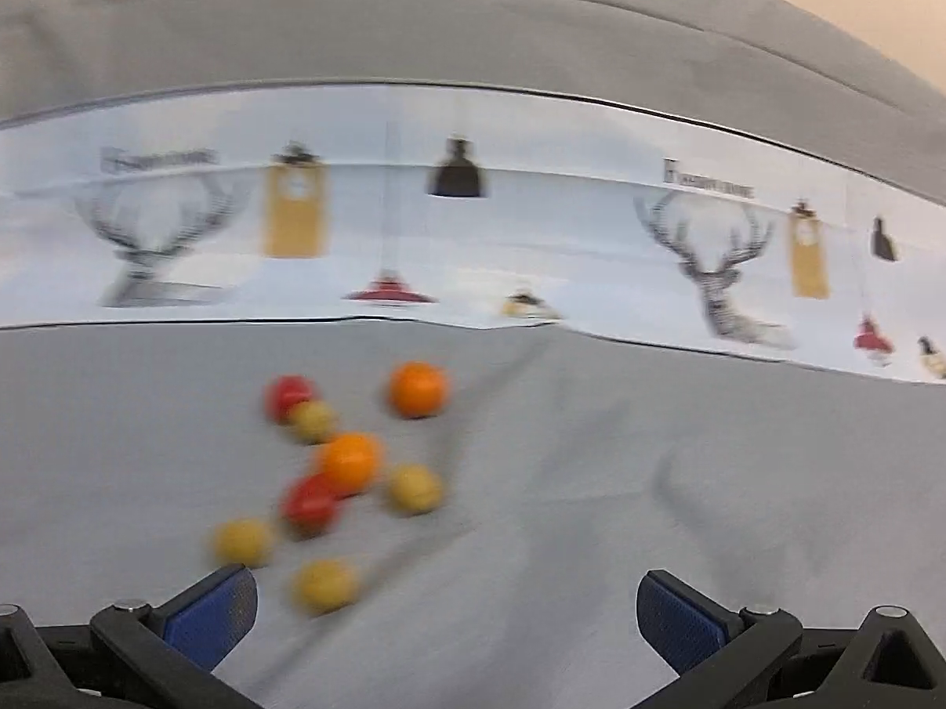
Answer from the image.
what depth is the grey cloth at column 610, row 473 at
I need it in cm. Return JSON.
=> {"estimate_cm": 36.0}
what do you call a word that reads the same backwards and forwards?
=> it's called a palindrome, like "level".
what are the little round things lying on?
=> a grey cloth
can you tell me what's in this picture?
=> a blurry view of a robot gripper over a grey cloth with some small red, orange and yellow round items, and a white strip printed with deer and lamps behind them.
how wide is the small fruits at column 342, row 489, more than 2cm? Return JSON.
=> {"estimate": true}
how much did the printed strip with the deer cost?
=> i can't tell its price from a photo.
